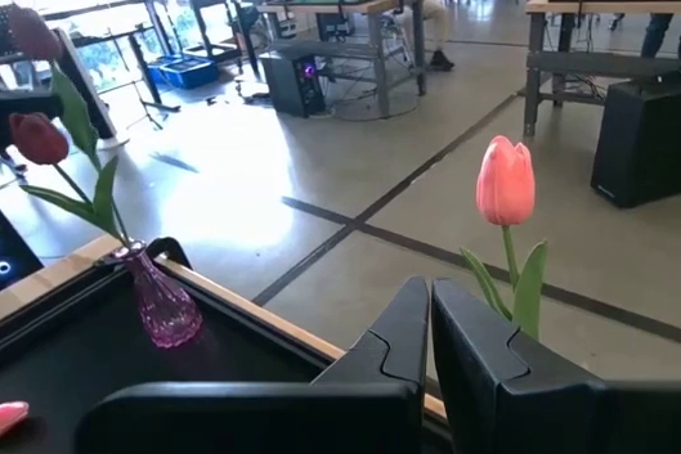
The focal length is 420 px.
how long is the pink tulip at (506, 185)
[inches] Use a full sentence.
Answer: The real-world length of the pink tulip at (506, 185) comes to approximately 1.9 inches.
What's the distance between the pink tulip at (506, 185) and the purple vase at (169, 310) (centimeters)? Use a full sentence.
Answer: distance from the pink tulip at (506, 185) to the purple vase at (169, 310) is roughly 49.6 centimeters
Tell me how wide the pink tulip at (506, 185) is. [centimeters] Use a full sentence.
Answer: The breadth of the pink tulip at (506, 185) is about 3.0 centimeters.
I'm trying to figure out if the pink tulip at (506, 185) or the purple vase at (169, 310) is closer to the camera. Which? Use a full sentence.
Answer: Between the pink tulip at (506, 185) and the purple vase at (169, 310), the one that comes first in depth is the pink tulip.
